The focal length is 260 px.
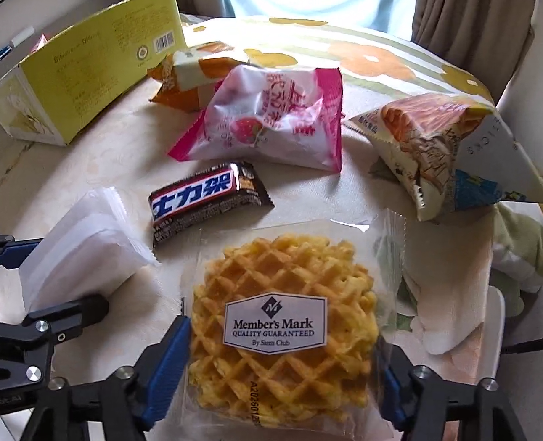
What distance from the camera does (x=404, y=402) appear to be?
0.058 meters

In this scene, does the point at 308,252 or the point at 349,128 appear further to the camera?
the point at 349,128

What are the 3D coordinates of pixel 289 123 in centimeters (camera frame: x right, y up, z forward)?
(1.2, 6.5, 16.4)

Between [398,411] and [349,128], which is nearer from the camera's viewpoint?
[398,411]

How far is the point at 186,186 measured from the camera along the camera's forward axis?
0.482 feet

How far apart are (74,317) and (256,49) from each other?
87.5cm

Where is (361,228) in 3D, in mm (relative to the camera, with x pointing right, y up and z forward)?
(53, -4, 144)

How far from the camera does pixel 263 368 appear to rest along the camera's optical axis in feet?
0.261

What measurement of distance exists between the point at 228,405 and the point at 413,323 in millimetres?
101

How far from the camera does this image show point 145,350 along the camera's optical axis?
8.1 cm

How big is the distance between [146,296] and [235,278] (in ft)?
0.199

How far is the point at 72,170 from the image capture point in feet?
0.654

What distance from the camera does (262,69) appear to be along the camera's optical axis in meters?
0.168

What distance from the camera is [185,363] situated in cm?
9.1

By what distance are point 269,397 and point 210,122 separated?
6.17 inches

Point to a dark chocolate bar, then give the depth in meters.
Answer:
(208,202), 0.143 meters

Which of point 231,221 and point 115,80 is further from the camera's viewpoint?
point 115,80

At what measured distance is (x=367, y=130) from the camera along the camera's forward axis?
0.556 ft
